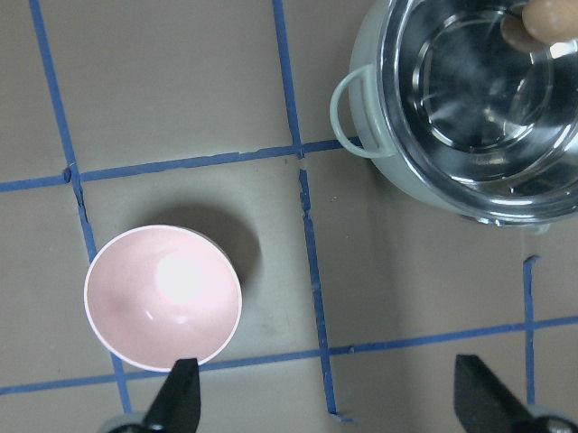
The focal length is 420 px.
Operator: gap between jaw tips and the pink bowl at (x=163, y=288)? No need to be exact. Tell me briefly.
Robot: Looks like 339 millimetres.
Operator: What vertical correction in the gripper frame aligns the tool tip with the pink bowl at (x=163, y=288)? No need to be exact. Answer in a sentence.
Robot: You'd move 54 millimetres down.
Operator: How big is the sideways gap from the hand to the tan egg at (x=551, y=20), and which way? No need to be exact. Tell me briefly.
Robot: Best guess: 208 millimetres right.
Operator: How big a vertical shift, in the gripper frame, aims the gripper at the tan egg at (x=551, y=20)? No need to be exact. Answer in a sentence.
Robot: I'd say 204 millimetres up.
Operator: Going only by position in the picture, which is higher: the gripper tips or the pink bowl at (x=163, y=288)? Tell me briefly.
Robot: In the picture, the pink bowl at (x=163, y=288) appears higher than the gripper tips.
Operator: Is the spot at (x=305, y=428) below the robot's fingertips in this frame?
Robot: Yes.
